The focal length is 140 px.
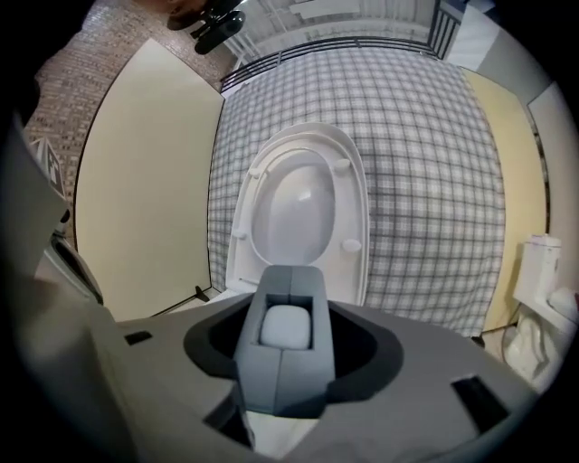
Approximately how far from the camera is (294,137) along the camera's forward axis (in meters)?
0.342

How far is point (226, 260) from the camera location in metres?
0.877

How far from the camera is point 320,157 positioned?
347mm

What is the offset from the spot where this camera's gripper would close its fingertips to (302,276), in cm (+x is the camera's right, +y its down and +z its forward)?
(1.6, -1.8, -0.8)

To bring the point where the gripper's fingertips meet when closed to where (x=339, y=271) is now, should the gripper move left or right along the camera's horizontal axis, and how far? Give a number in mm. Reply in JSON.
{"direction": "right", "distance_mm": 115}

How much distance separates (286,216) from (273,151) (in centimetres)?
20.4

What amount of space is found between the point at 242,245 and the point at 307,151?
1.063ft

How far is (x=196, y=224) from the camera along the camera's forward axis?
0.906m

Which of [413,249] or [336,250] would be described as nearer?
[336,250]

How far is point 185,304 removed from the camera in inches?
30.09

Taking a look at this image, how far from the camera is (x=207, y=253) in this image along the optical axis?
100.4 centimetres

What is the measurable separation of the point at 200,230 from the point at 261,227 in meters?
0.805

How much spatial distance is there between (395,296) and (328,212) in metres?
0.495

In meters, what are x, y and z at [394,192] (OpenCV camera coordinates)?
(0.404, -0.144, 0.446)

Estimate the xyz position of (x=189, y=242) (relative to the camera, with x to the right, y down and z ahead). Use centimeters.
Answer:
(-73.2, 9.9, 85.3)

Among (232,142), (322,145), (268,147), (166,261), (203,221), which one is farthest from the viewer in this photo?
(203,221)

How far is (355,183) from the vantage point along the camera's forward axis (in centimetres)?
28.2

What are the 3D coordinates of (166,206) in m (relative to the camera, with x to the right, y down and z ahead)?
(-0.786, -0.142, 0.677)

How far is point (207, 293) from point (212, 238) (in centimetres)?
45.2

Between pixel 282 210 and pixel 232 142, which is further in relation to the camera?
pixel 232 142

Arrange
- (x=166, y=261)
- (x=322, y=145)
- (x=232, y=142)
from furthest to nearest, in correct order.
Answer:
(x=232, y=142) → (x=166, y=261) → (x=322, y=145)

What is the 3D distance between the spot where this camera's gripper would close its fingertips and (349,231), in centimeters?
22.4

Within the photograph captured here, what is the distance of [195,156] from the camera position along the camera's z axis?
2.701 ft

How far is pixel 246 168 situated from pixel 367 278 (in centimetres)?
84.8

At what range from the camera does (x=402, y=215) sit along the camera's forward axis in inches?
17.41

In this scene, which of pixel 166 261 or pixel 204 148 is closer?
pixel 166 261

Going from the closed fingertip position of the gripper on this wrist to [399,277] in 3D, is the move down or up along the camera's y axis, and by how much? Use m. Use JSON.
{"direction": "down", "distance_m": 0.146}
